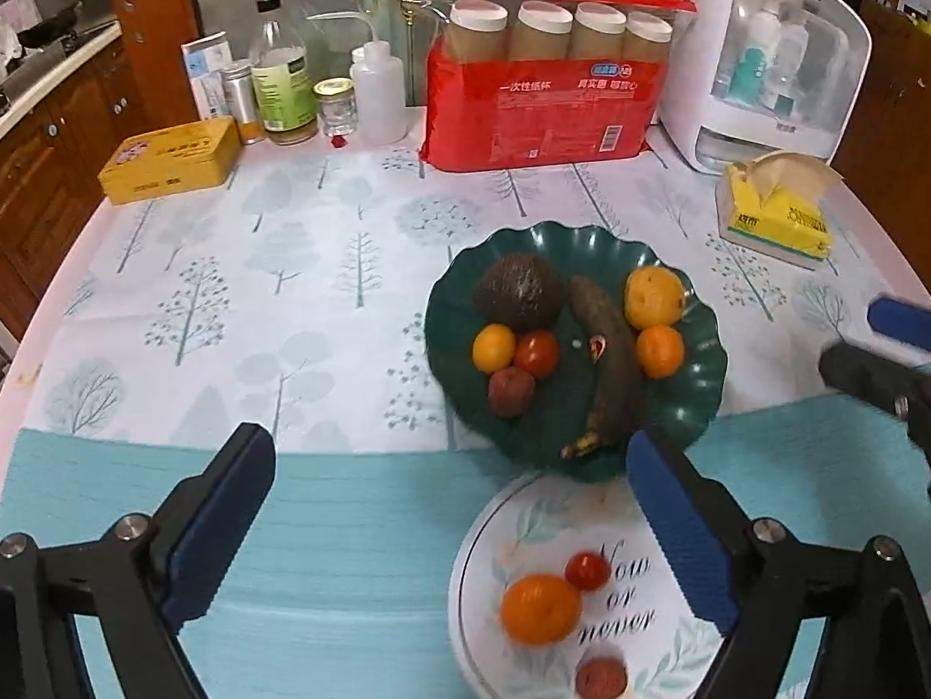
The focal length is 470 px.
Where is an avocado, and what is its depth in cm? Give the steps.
Position in the image: (520, 291)
Opposite edges: (482, 276), (564, 309)
Span in pixels = sqrt((564 - 482)^2 + (309 - 276)^2) = 88 px
Actual span: about 6.5 cm
Distance = focal length * actual span / span in pixels = 470 * 6.5 / 88 = 34.7 cm
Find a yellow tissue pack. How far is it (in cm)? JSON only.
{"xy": [780, 214], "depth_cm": 40.8}
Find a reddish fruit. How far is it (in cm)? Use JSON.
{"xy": [601, 679], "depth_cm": 18.7}
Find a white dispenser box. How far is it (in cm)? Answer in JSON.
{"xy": [765, 64], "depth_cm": 46.5}
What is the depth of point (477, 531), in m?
0.273
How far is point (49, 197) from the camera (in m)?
1.045
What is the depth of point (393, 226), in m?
0.461
